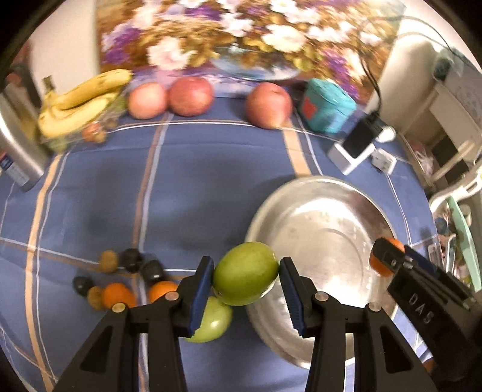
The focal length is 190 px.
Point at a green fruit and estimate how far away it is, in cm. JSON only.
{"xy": [245, 274], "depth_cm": 10.2}
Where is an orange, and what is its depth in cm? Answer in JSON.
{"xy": [383, 265], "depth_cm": 12.5}
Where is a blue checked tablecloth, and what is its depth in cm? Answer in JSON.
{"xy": [180, 187], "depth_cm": 21.6}
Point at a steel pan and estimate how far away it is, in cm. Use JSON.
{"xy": [316, 217], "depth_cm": 22.8}
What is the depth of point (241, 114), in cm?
28.8
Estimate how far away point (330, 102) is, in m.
0.237
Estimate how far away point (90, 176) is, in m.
0.201
